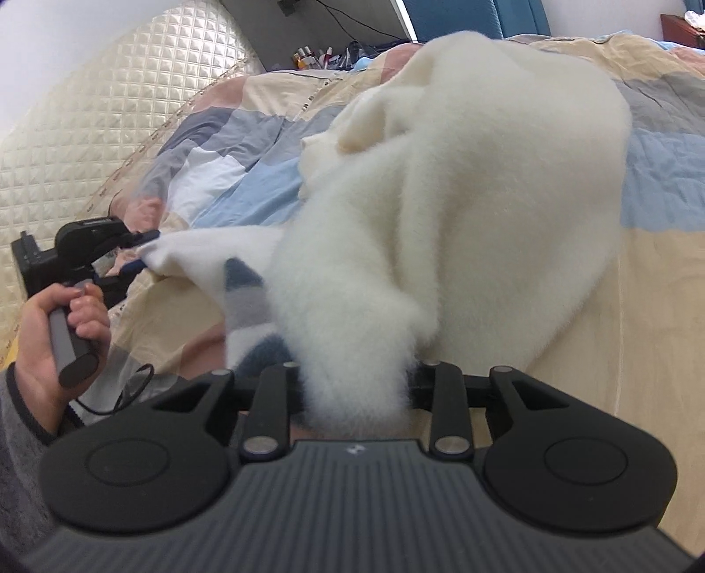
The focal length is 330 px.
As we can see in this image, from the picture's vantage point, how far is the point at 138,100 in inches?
27.39

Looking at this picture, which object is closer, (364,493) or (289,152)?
(364,493)

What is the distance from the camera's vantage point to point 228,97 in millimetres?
704

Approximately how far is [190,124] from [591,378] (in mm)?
862

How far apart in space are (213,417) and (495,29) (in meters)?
1.389

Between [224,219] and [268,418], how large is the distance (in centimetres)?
47.0

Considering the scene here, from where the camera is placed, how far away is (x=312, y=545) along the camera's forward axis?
0.034 m

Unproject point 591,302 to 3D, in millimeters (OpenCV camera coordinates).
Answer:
(152, 18, 175)

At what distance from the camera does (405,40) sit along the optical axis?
1.088m

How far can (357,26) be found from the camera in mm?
1122

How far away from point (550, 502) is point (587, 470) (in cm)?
1.2

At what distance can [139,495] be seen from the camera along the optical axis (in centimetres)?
3.6

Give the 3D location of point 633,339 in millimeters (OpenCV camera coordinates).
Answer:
(165, 39, 144)

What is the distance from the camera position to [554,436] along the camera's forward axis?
0.053 meters

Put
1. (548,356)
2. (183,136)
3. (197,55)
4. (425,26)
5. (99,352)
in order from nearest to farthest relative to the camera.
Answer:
(548,356), (99,352), (183,136), (197,55), (425,26)

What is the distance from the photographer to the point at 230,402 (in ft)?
0.266

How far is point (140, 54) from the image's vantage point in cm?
66.1

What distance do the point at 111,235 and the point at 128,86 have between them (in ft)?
2.452

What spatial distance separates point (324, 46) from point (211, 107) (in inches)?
33.76

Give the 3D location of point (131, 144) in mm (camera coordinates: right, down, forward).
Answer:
(-641, -367, 710)

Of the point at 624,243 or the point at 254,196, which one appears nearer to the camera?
the point at 624,243

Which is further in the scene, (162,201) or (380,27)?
(380,27)

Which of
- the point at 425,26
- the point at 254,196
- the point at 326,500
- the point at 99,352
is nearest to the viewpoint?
the point at 326,500
